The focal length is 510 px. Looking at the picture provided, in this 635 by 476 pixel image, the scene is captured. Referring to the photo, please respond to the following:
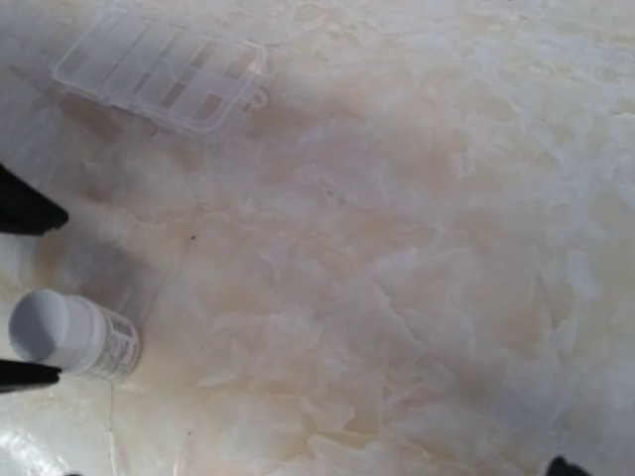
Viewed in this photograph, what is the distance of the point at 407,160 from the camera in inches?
9.98

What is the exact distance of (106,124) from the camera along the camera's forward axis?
28.3cm

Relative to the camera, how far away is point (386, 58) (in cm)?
28.0

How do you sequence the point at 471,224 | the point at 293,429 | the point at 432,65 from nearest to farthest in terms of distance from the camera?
the point at 293,429 < the point at 471,224 < the point at 432,65

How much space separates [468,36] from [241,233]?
177 mm

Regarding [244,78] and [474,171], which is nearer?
[474,171]

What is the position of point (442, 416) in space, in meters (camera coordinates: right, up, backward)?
(0.055, -0.076, -0.206)

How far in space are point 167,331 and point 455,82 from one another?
7.92 inches

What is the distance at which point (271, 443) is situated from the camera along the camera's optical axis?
208mm

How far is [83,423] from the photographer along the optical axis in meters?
0.218

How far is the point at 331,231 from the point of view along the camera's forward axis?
243 millimetres

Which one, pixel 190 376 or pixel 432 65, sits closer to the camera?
pixel 190 376

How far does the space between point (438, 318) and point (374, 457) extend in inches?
2.63

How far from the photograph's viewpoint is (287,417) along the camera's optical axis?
212 mm

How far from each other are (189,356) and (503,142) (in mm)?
190

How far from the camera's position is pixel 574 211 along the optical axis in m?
0.234

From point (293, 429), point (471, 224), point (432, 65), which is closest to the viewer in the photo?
point (293, 429)

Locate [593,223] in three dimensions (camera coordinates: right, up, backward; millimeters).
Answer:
(139, 7, -230)

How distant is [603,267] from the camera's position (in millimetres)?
222

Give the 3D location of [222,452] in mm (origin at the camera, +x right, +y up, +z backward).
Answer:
(-39, -93, -209)

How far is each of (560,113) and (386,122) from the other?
0.316 feet

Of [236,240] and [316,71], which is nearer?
[236,240]

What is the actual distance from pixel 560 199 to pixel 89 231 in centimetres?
24.4
